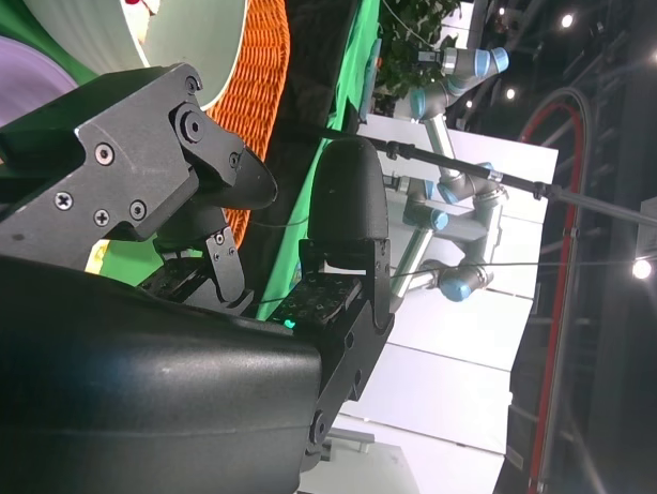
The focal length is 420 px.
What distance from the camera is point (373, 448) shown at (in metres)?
1.430

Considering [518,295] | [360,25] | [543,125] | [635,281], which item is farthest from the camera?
[543,125]

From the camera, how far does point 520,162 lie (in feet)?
6.366

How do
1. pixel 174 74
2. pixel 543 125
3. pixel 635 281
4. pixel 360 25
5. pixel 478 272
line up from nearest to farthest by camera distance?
pixel 174 74, pixel 360 25, pixel 478 272, pixel 635 281, pixel 543 125

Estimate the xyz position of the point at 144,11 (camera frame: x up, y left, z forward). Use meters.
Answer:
(0.174, 0.136, 0.302)

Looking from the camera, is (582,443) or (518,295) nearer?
(518,295)

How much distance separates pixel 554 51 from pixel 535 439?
415.8 centimetres

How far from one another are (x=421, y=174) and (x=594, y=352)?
104.11 inches

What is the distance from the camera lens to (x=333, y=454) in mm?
1300

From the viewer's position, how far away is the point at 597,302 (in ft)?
11.524

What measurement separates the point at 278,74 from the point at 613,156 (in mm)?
4035

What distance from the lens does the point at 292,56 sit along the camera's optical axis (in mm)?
960

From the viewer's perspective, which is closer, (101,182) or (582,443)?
(101,182)

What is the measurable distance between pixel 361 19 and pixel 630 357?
3207 millimetres

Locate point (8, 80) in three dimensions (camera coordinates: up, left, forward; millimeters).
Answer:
(94, 182, 233)

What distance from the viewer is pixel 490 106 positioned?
5113mm

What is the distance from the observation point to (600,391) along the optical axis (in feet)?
10.619

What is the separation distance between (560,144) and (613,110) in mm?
780

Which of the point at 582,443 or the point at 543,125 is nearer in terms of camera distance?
the point at 582,443

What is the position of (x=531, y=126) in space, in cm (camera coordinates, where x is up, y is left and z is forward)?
(140.8, -237.6, 481.1)

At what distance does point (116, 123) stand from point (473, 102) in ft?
18.518

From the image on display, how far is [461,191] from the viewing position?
1.715 metres

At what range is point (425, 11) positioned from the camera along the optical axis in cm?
401.6
